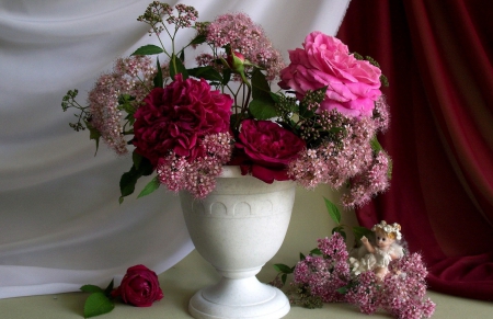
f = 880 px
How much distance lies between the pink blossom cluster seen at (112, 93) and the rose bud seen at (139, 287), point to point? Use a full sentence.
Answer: The real-world distance between the pink blossom cluster seen at (112, 93) and the rose bud seen at (139, 287) is approximately 0.209 m.
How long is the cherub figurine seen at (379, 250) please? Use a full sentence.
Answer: The overall length of the cherub figurine seen at (379, 250) works out to 0.066 m.
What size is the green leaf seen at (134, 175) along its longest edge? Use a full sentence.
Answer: The span of the green leaf seen at (134, 175) along its longest direction is 0.049 m.
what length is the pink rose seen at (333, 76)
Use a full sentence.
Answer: A ruler laid along the pink rose seen at (333, 76) would read about 0.090 m.
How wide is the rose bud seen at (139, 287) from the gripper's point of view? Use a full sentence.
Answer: The real-world width of the rose bud seen at (139, 287) is close to 0.049 m.
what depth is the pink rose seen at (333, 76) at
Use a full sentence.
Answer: The picture puts the pink rose seen at (333, 76) at a depth of 0.795 m.
